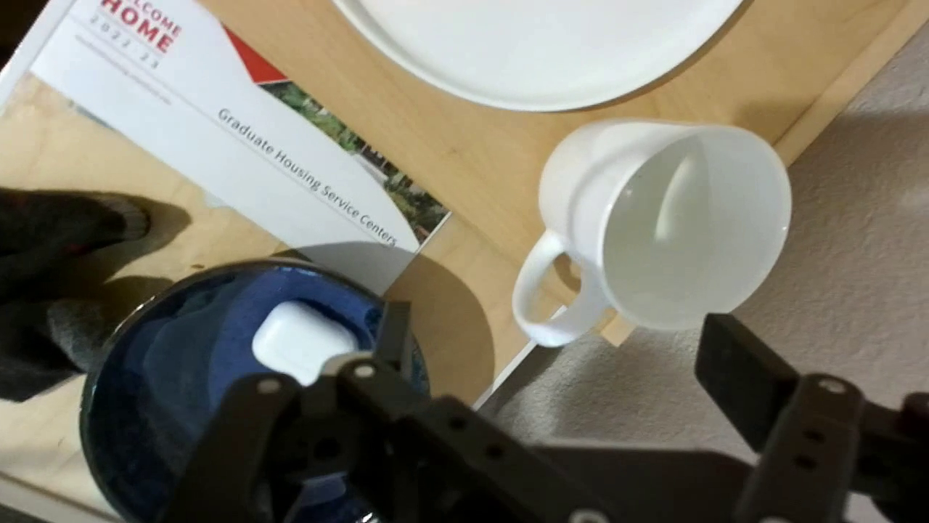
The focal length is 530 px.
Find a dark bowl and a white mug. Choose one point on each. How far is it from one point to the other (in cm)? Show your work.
Dark bowl: pixel (178, 346), depth: about 32.0 cm
White mug: pixel (665, 193), depth: about 30.1 cm
Offset across the image: about 29.9 cm
Depth offset = 32.0 - 30.1 = 1.9 cm
Distance = sqrt(offset across the image^2 + depth offset^2) = sqrt(29.9^2 + 1.9^2) = 30.0 cm
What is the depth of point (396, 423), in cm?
9.3
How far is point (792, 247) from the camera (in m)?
0.44
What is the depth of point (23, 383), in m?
0.30
